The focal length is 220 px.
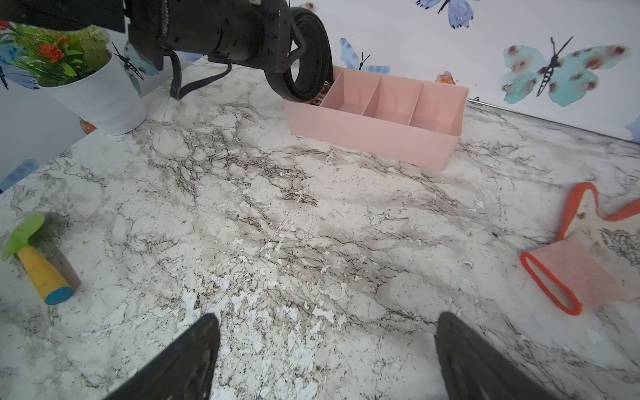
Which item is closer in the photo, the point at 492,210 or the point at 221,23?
the point at 221,23

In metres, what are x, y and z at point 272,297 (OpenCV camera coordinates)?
(-0.062, 0.117, 0.282)

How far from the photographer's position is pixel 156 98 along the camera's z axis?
545 mm

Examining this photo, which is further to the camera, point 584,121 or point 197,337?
point 584,121

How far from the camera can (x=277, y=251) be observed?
31.4cm

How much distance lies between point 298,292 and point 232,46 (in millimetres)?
262

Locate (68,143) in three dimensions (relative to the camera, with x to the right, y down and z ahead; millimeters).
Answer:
(-562, -114, 495)

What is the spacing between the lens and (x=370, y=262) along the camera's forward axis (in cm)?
29.5

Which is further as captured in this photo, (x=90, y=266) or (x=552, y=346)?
(x=90, y=266)

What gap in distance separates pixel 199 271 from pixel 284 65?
0.27m

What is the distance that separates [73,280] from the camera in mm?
316

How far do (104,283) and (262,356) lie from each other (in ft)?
0.81

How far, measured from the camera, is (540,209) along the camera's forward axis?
31.5cm

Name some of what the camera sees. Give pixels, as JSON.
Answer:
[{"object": "small trowel", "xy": [37, 267]}]

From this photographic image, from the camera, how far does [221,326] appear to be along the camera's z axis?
27.0cm

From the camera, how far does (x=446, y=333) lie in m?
0.09

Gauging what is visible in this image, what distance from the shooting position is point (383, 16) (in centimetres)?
45.5

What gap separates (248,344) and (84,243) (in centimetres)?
31.2
